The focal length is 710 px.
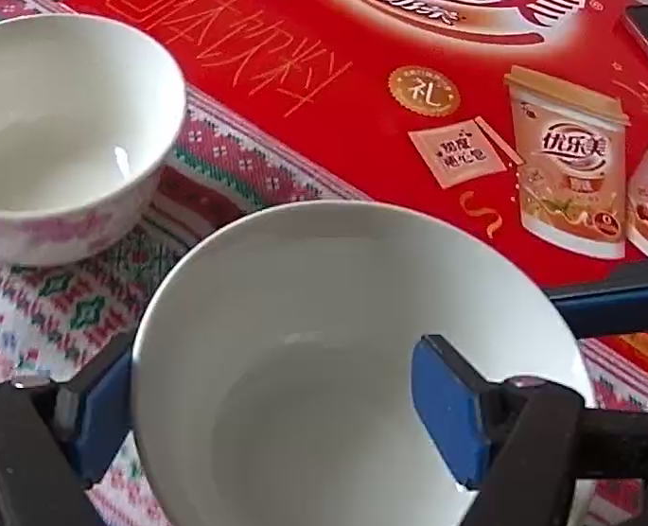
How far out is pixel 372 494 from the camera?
166mm

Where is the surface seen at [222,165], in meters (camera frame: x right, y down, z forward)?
(-0.044, -0.042, 0.301)

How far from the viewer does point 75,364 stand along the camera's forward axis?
0.783 ft

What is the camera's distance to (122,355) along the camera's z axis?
5.23 inches

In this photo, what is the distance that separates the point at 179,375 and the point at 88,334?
0.11 metres

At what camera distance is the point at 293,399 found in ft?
0.57

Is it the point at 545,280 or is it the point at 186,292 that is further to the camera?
the point at 545,280

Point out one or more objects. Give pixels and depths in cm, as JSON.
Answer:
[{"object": "plain bowl", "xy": [341, 360], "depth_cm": 18.1}, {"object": "box", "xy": [388, 58], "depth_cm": 38.5}]

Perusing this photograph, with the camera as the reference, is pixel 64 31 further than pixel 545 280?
No

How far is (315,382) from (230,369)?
23 mm

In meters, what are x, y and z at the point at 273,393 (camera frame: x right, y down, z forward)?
(-0.012, 0.032, 0.173)

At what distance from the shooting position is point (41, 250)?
227 mm

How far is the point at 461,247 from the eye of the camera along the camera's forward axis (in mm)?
177

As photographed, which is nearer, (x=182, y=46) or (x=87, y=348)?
(x=87, y=348)

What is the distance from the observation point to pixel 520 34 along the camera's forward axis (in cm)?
42.8

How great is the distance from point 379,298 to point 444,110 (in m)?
0.21

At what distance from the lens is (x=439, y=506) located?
6.53 inches

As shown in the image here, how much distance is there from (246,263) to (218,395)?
3.2 cm
